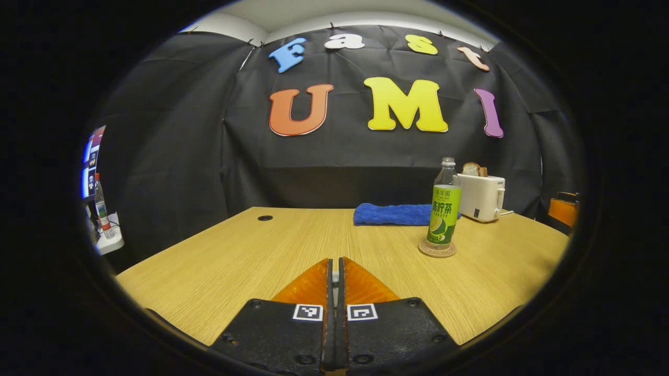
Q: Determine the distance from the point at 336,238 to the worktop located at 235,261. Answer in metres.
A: 0.233
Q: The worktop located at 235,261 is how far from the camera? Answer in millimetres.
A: 248
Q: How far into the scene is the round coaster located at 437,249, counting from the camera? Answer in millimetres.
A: 267
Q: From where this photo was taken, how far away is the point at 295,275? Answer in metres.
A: 0.227
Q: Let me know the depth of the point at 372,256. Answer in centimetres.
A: 28.6
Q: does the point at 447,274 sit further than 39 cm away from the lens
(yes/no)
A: No.
